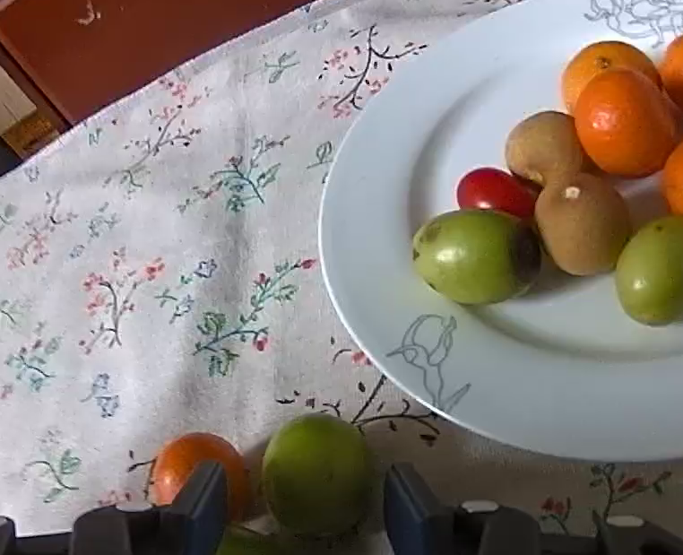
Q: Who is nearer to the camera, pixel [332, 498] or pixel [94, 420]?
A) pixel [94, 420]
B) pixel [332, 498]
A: B
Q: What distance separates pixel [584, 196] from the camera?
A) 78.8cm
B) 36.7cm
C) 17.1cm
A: C
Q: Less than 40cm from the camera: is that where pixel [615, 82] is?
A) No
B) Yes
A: B
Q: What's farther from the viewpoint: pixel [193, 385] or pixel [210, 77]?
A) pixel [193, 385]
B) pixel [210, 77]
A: B
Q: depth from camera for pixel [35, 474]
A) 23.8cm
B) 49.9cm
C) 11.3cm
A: A
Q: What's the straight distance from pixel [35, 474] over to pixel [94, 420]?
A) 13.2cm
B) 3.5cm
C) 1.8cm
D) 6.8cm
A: B
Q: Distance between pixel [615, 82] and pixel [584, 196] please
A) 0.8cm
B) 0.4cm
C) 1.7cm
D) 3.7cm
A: D
